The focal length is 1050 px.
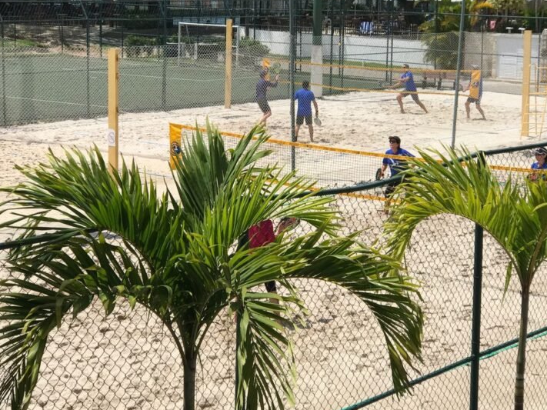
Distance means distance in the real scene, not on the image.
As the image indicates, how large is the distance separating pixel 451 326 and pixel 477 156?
158 inches

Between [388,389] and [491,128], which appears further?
[491,128]

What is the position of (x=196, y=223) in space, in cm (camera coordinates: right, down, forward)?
(-33, 8, 450)

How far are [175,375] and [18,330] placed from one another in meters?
4.71

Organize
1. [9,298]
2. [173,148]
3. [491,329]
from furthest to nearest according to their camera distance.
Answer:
[173,148] → [491,329] → [9,298]

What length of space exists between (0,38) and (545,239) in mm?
36723

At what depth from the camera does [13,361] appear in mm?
4138

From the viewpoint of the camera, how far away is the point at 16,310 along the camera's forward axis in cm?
403

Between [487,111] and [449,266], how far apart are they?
17.2m

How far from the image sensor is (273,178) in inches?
182

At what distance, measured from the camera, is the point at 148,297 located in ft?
14.0

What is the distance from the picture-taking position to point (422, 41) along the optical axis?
117 ft

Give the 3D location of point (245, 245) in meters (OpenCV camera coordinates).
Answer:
(-0.12, 0.17, 4.48)

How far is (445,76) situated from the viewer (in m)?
32.3

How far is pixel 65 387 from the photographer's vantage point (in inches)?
317

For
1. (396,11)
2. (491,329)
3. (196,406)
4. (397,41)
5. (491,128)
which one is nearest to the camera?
(196,406)

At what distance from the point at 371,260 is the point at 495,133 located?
20503 mm

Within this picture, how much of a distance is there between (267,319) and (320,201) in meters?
0.95

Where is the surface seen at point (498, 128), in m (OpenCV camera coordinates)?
(5.37, -1.84, 25.28)

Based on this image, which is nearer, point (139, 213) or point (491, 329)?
point (139, 213)

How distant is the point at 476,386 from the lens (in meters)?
6.37

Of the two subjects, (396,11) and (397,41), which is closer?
(397,41)

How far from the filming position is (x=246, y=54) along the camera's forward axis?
34.5 meters
